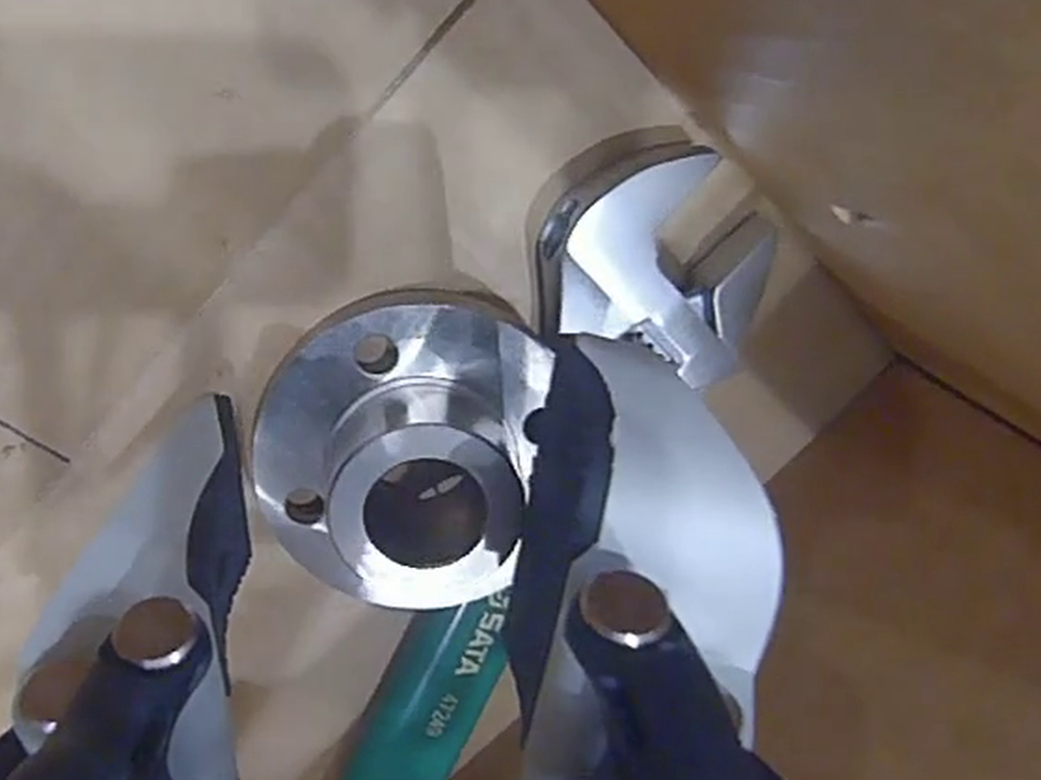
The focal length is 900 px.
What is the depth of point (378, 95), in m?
0.13
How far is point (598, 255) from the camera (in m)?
0.14
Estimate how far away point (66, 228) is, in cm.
13.6
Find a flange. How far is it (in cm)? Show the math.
Position in the image: (330, 401)
Edges: (364, 602), (422, 287)
Apparent size = sqrt((422 - 364)**2 + (602 - 287)**2) = 320 px
True size ~ 5.3 cm
Distance from the camera = focal length * true size / apparent size = 900 * 5.3 / 320 = 14.9 cm
